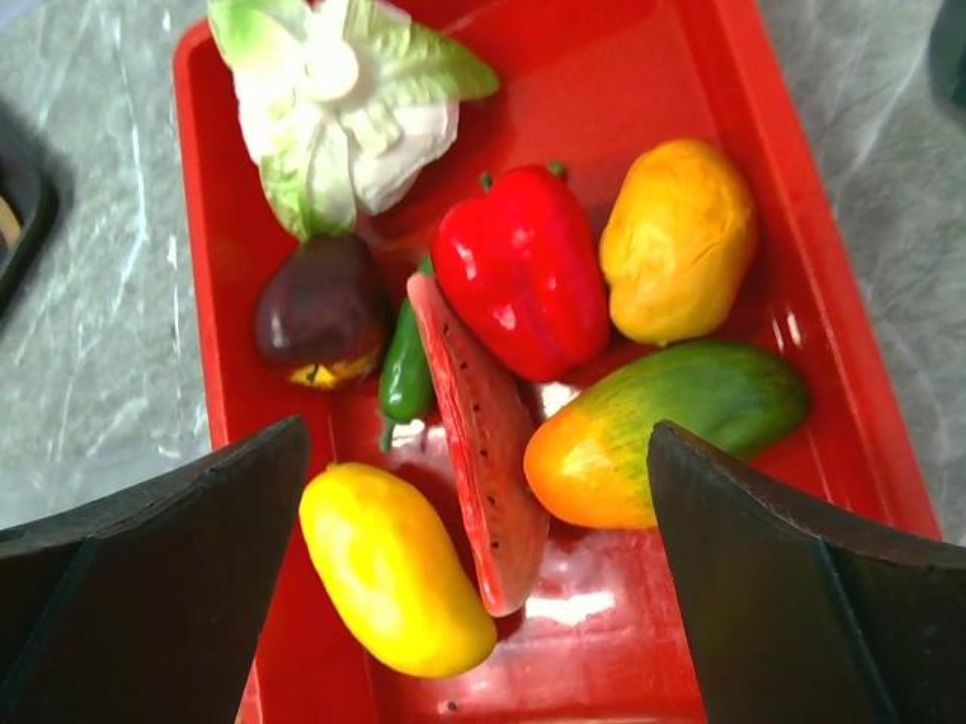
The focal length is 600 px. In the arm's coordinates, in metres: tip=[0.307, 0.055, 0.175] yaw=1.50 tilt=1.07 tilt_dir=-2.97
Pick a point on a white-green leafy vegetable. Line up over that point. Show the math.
White-green leafy vegetable: at (350, 91)
Where the gripper would land: (587, 436)
Gap right in the picture ≈ -0.107 m
Gap up in the picture ≈ 0.167 m
Picture right, in the arm's axes = (cos(yaw), sin(yaw)) = (cos(1.50), sin(1.50)) = (0.071, 0.997)
Picture up, in the arm's axes = (-sin(yaw), cos(yaw)) = (-0.997, 0.071)
Move = gap right * picture right + gap up * picture up = -0.107 * (0.071, 0.997) + 0.167 * (-0.997, 0.071) = (-0.174, -0.095) m
New position = tip + move = (0.307, 0.055) + (-0.174, -0.095) = (0.133, -0.040) m
Length of the move = sqrt((-0.174)^2 + (-0.095)^2) = 0.198 m
Lined up to begin with (within 0.02 m)? 0.198 >= 0.02, so no
